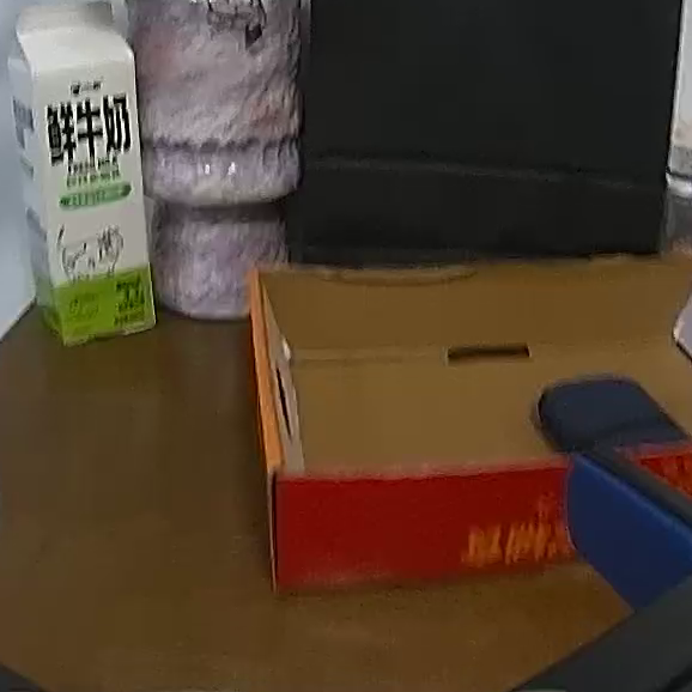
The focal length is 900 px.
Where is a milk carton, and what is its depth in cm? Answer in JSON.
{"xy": [71, 67], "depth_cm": 56.0}
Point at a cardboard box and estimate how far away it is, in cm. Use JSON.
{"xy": [417, 473], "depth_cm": 36.2}
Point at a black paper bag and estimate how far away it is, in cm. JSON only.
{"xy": [490, 56], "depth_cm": 57.0}
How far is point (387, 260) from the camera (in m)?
0.62
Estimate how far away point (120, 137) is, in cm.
59.0
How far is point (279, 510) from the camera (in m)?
0.37
